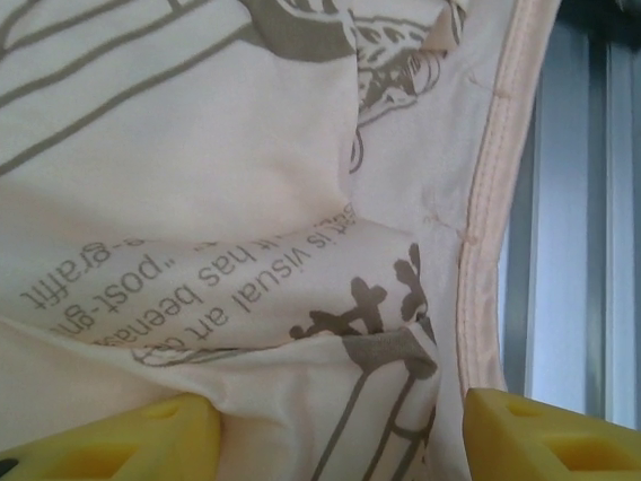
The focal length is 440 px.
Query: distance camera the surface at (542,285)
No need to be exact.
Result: That's 13 centimeters.
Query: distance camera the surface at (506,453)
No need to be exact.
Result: That's 7 centimeters.
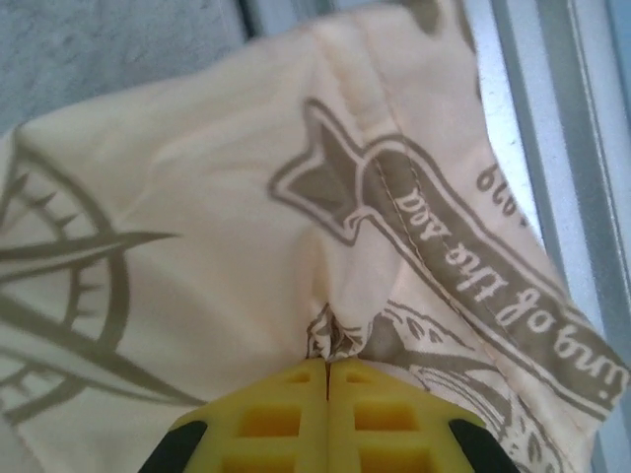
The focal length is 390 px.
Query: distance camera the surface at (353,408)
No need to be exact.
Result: That's 7 centimeters.
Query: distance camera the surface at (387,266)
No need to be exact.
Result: That's 9 centimeters.
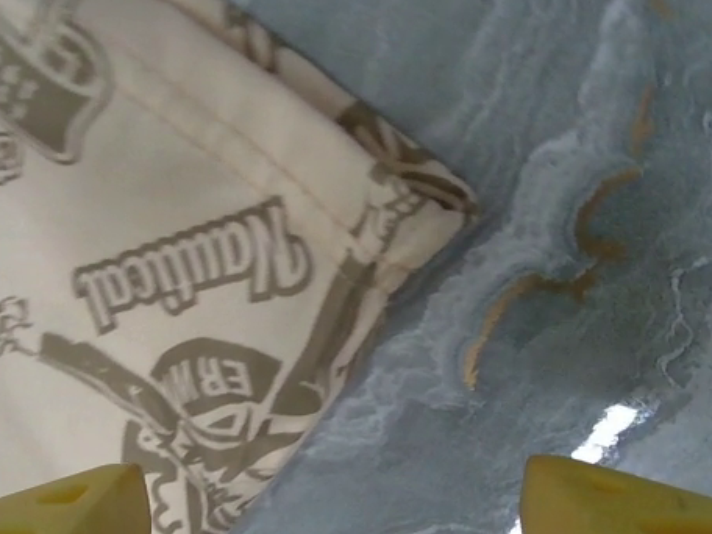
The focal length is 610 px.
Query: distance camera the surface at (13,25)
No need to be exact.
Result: That's 12 centimeters.
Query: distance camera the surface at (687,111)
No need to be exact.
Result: That's 9 centimeters.
